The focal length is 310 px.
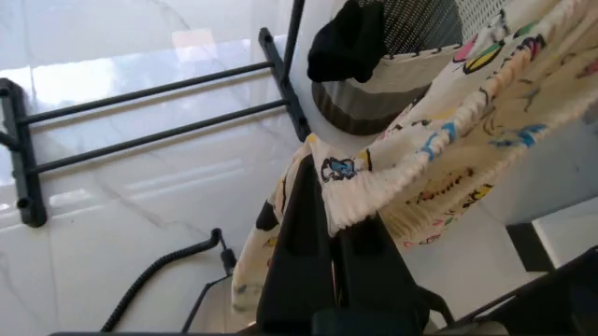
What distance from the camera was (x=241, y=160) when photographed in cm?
86.2

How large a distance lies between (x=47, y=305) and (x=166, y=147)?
43.0 cm

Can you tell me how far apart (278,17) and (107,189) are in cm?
76.4

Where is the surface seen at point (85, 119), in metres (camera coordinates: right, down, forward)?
(-0.556, -0.128, 0.798)

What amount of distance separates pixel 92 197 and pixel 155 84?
0.352 m

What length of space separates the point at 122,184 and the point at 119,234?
127 mm

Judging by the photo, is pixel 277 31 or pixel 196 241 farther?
pixel 277 31

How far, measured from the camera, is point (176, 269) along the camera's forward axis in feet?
2.347

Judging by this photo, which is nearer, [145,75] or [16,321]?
[16,321]

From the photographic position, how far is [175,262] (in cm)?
72.2

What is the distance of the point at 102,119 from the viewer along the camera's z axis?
0.808 meters

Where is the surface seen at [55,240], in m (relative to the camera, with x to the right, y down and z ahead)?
(-0.552, 0.166, 0.693)

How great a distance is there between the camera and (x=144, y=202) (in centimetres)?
75.8

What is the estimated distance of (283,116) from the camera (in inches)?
35.94

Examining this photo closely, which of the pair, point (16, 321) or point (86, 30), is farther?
point (86, 30)

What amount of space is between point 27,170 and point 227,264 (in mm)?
525

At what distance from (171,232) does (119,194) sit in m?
0.163

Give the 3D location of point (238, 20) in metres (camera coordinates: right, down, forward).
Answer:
(-0.191, -0.491, 1.004)

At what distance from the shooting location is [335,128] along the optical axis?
91.1 cm

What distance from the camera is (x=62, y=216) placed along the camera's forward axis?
0.714 m

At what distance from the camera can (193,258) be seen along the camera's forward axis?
737 millimetres
